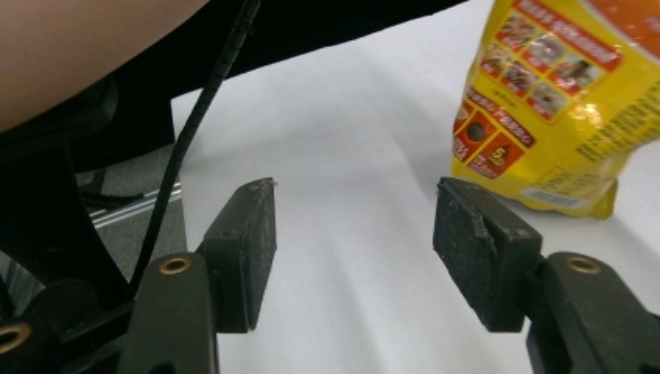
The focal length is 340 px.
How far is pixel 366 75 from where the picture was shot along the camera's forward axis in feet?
1.110

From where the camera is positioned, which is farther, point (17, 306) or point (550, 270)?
point (17, 306)

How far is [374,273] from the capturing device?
8.00 inches

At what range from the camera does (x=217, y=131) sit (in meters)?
0.314

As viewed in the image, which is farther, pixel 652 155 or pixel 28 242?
pixel 28 242

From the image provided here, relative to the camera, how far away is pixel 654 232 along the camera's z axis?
19.1cm

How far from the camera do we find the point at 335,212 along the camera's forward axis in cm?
23.7

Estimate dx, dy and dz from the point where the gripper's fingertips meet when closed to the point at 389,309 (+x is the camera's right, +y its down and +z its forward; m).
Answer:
(0.025, 0.062, 0.076)

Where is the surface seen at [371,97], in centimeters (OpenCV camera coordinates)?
(3.9, -8.3, 31.5)

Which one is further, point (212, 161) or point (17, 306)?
point (17, 306)

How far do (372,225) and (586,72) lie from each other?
13.7cm

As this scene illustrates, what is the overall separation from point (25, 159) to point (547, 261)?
1.031ft

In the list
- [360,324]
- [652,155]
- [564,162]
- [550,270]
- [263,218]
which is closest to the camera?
[550,270]

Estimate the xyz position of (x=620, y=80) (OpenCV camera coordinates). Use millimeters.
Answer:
(115, -42, 132)

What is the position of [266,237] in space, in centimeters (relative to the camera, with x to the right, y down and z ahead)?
(-1.7, 1.4, 9.3)

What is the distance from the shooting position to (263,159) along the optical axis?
0.282 m

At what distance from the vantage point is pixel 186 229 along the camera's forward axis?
0.809 ft

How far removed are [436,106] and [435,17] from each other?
0.164 m

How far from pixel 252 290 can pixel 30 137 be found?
0.728 ft

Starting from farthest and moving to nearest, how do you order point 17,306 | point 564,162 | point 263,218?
point 17,306, point 564,162, point 263,218

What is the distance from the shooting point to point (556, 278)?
0.064 m

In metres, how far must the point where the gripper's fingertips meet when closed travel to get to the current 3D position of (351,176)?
0.144

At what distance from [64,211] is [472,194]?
0.326 m

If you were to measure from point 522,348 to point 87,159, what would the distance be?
1.333 metres

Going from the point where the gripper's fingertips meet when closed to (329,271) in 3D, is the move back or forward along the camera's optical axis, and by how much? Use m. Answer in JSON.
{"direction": "forward", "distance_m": 0.098}

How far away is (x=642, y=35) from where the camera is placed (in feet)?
0.409

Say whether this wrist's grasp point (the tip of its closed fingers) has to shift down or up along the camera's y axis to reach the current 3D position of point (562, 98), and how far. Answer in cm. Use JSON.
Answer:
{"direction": "up", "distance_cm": 4.5}
